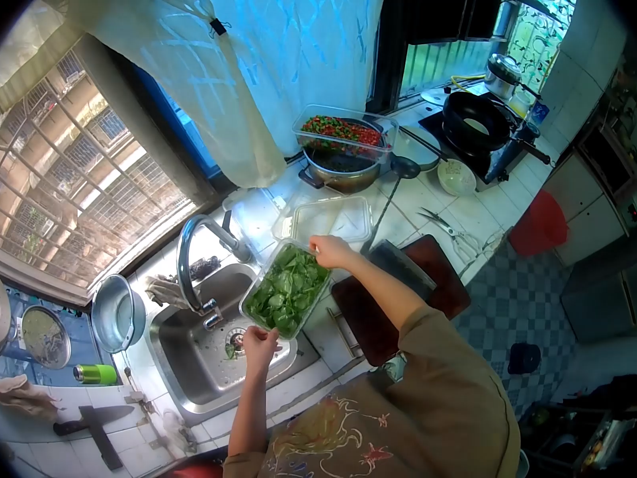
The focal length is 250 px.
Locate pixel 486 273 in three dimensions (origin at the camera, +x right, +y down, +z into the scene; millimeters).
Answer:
(1099, 216, 1320)

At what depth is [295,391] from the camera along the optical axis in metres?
0.557

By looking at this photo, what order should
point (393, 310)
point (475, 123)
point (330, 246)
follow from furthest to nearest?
point (475, 123), point (330, 246), point (393, 310)

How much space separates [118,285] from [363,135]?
1049mm

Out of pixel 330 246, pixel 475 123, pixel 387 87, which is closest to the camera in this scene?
pixel 330 246

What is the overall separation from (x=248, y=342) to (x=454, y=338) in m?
0.380

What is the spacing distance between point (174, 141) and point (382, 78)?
73.4cm

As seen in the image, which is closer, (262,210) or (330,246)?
(330,246)

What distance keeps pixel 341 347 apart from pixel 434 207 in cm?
51.6

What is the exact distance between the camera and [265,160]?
0.602 m

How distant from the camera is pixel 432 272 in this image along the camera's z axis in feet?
2.069

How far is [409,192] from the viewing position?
29.92 inches

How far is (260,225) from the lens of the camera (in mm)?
766

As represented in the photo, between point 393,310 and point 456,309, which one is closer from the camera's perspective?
point 393,310

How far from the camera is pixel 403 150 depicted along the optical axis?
2.414 feet

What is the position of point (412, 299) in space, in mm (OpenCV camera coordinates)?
(168, 107, 408)

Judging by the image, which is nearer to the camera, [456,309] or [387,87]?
[456,309]

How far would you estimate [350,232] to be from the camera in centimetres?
71.6

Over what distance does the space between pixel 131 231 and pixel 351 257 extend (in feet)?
2.102

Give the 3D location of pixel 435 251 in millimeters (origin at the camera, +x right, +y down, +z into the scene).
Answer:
(343, 35, 663)

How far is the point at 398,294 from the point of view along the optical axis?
1.385 feet

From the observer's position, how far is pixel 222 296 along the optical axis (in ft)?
2.419

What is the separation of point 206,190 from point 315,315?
19.60 inches
